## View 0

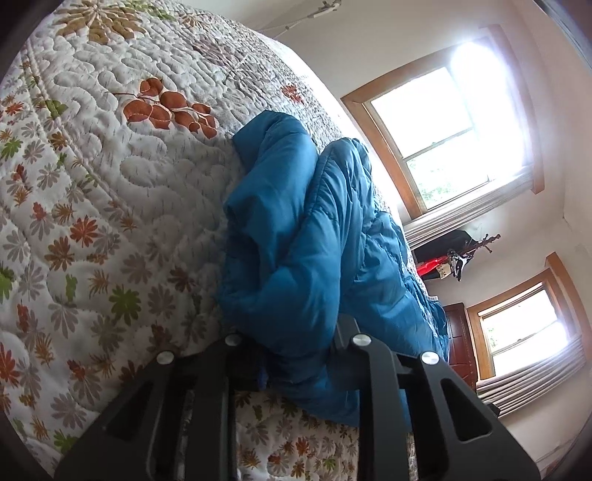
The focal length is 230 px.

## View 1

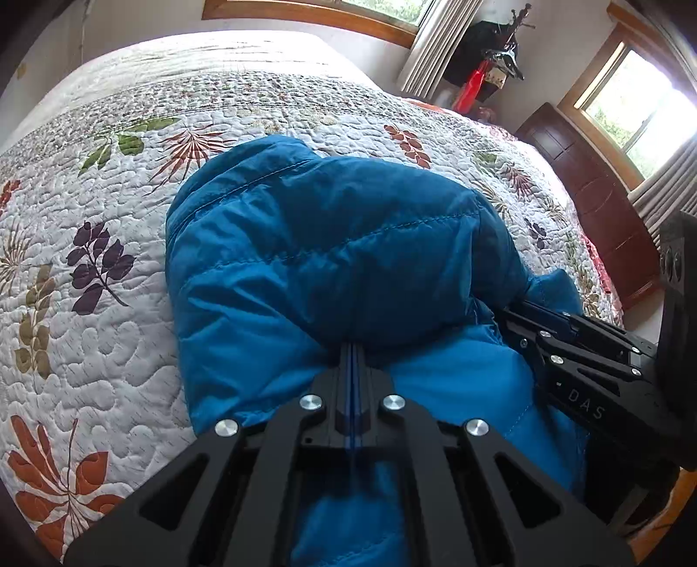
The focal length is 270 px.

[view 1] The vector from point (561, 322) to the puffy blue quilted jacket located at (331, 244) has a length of fifteen centimetres.
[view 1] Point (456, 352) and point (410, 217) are seven centimetres apart.
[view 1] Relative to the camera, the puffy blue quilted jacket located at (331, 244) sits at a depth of twelve centimetres.
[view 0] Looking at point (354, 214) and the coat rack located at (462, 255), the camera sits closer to point (354, 214).
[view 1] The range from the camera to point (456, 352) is twelve centimetres.
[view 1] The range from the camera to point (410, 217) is twelve centimetres.
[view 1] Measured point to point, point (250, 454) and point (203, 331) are six centimetres apart.
